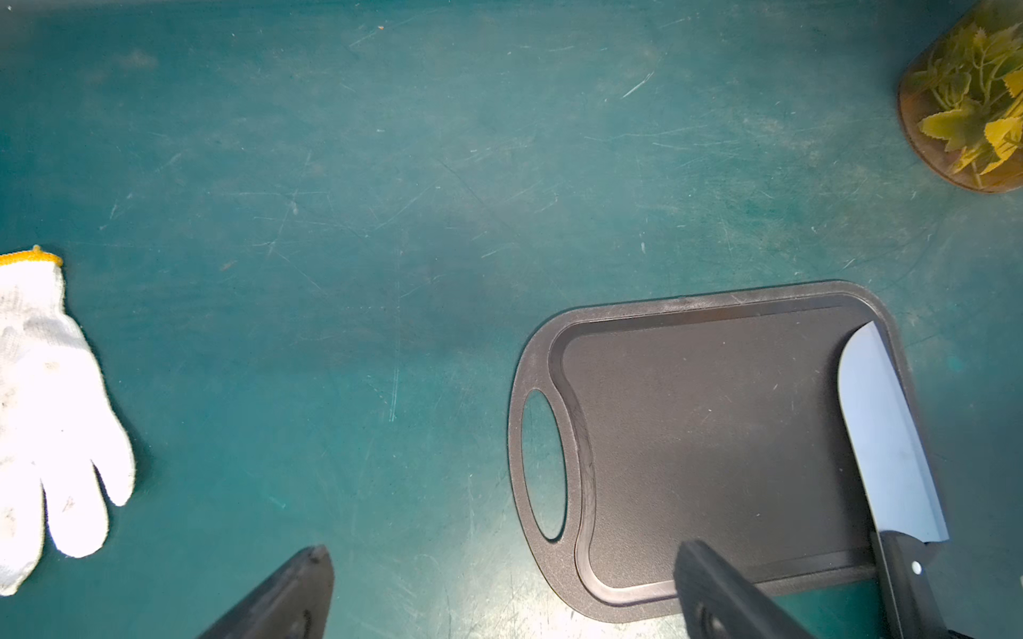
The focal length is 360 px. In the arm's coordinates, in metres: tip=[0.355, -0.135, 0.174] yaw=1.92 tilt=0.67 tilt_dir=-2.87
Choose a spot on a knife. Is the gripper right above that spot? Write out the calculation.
Knife: pixel (886, 442)
Going straight down, the gripper lands at: (493, 462)
Error right in the image ≈ 0.294 m
Error up in the image ≈ 0.011 m
Image right, in the arm's axes = (cos(yaw), sin(yaw)) = (cos(1.92), sin(1.92)) = (-0.342, 0.940)
Image up, in the arm's axes = (-sin(yaw), cos(yaw)) = (-0.940, -0.342)
Move = error right * image right + error up * image up = 0.294 * (-0.342, 0.940) + 0.011 * (-0.940, -0.342) = (-0.111, 0.273) m
Goal = tip + move = (0.355, -0.135) + (-0.111, 0.273) = (0.244, 0.138) m
Length of the move = sqrt((-0.111)^2 + 0.273^2) = 0.295 m
Lined up (within 0.02 m)? 0.295 >= 0.02, so no
